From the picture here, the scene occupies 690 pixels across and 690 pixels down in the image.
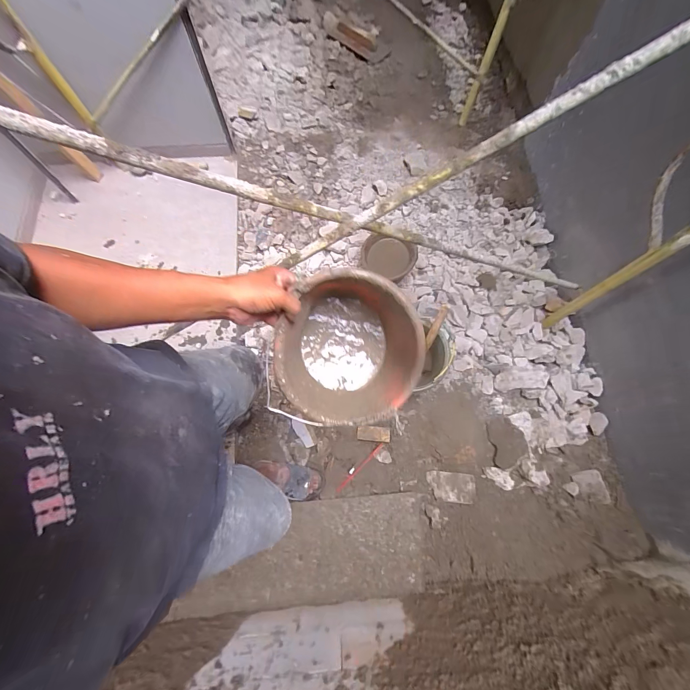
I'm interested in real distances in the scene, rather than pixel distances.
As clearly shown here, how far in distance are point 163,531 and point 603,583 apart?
1.425 metres

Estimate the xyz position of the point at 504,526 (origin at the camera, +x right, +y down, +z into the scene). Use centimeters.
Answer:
(60.0, 68.2, 125.6)

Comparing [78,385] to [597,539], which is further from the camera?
[597,539]

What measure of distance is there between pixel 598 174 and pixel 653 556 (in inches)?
63.68

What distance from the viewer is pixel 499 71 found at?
1815mm

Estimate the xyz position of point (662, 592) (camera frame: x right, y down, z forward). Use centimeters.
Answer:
(95.4, 74.4, 100.2)

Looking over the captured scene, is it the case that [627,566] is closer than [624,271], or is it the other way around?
[624,271]

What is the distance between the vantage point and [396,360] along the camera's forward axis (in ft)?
1.926

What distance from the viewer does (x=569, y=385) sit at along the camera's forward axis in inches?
56.25

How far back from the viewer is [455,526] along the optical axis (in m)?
1.272

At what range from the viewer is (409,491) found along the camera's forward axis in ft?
4.195

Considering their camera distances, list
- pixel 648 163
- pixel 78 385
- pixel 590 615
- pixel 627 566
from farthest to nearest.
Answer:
pixel 648 163, pixel 627 566, pixel 590 615, pixel 78 385

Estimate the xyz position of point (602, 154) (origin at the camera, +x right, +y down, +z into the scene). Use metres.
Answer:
(1.192, -0.880, 1.544)

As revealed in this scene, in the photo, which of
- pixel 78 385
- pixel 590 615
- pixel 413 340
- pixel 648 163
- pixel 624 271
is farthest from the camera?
pixel 648 163

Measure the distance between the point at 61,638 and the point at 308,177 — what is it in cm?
194.5

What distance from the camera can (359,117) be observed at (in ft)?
6.777

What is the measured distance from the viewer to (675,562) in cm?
113.2

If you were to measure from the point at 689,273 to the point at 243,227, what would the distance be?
1763 mm

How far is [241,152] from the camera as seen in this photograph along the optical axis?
1.849m

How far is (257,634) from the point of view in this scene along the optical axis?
980mm

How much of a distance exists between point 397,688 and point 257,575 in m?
0.612

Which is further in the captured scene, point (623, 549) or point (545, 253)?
point (545, 253)

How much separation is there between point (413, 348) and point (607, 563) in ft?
4.319
